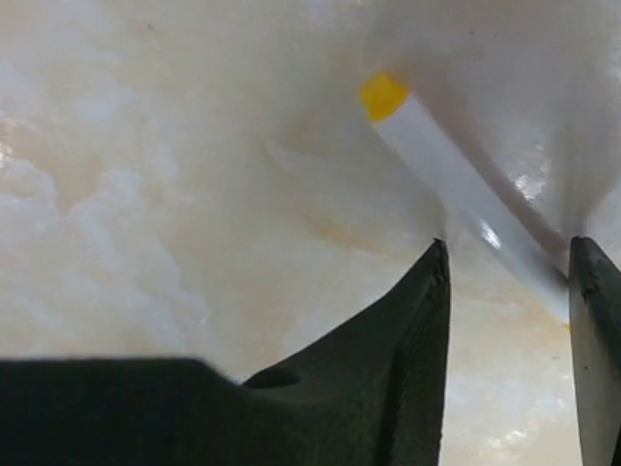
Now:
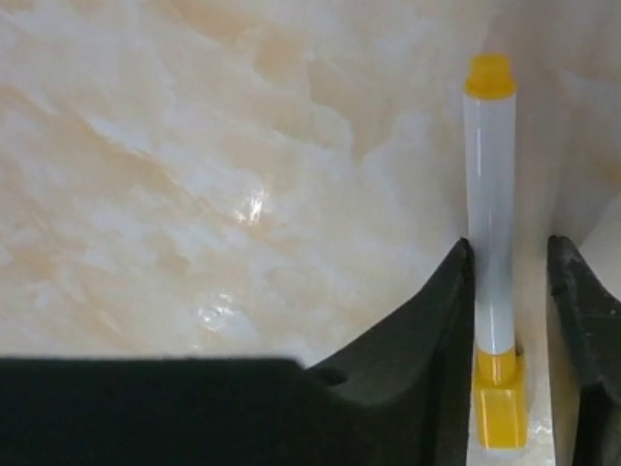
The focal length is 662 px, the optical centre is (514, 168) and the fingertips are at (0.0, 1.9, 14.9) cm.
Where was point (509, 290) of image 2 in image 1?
[234, 329]
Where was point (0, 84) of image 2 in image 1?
out of view
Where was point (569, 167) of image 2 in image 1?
[283, 223]
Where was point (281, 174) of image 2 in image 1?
out of view
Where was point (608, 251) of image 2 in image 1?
[324, 295]
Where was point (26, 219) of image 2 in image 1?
out of view
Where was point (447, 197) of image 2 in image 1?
[166, 245]
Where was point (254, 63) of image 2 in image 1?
out of view
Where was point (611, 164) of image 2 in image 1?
[321, 222]
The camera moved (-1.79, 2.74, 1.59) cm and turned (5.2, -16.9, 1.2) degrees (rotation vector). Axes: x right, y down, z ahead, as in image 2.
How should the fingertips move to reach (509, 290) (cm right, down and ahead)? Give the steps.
Match in image 1: (234, 329)
Lens distortion: small
Corrected for the turn = (234, 329) rotated by (-5.2, 16.9, -1.2) degrees = (444, 384)
Parallax in y = 384 - 290 = 94 px
Pixels from centre = 384 - 168 = 216 px
Depth = (focal length * move down - pixels from centre * move ahead) / parallax = (662 * 2.74 - 216 * 1.59) / 94 = (1813.88 - 343.44) / 94 = 1470.44 / 94 = 15.6 cm
Right of the camera = (x - centre x) * depth / focal length = (509 - 514) * 15.6 / 662 = -0.1 cm
Down from the camera = (y - centre y) * depth / focal length = (290 - 168) * 15.6 / 662 = 2.9 cm
From the fingertips = (right, down, depth) - fingertips = (-0.1, 2.9, 15.6) - (0.0, 1.9, 14.9) = (-0.1, 1.0, 0.7) cm
Between the fingers? maybe
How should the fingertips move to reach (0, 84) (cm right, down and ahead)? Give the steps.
Match in image 1: out of view, so can't triangulate
Depth by eye ≈ 16.4 cm
Right of the camera ≈ -12.9 cm
Down from the camera ≈ -2.1 cm
From the fingertips = (right, down, depth) - fingertips = (-12.9, -2.1, 16.4) - (0.0, 1.9, 14.9) = (-12.9, -4.0, 1.5) cm
Between the fingers? no
